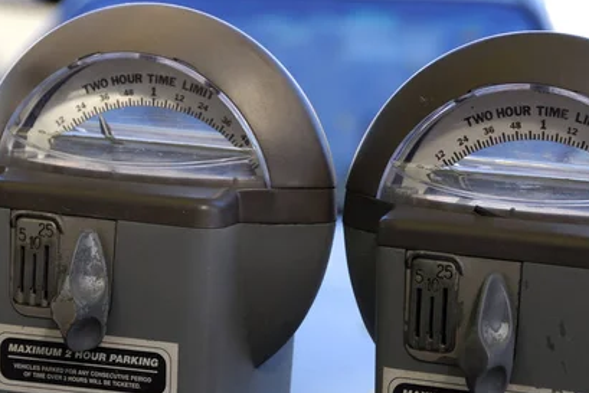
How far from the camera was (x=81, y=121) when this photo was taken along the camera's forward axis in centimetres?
310

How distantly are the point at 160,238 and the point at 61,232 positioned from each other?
0.44ft

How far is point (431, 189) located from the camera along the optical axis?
2.82 meters

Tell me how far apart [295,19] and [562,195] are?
12.8 ft

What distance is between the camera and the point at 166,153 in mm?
3062

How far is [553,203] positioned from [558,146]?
9cm

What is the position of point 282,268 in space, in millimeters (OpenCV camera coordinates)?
(-14, 87, 2987)

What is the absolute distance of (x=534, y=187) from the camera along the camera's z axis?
284 centimetres

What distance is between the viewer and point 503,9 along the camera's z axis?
6.36 meters

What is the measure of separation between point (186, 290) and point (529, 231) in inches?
17.5

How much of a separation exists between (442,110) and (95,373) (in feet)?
1.75

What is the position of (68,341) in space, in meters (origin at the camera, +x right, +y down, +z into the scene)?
(-0.27, 0.17, 2.90)

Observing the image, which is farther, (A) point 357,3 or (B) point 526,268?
(A) point 357,3

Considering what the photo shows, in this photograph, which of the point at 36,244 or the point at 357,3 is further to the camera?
the point at 357,3

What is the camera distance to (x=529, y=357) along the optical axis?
2672mm

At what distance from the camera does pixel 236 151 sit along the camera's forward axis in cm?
299

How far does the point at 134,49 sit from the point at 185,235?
0.29m

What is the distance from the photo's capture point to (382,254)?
273 cm

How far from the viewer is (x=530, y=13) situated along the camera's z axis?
629 cm

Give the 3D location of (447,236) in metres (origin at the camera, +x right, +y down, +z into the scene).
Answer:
(0.17, 0.04, 2.68)

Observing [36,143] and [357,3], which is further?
[357,3]
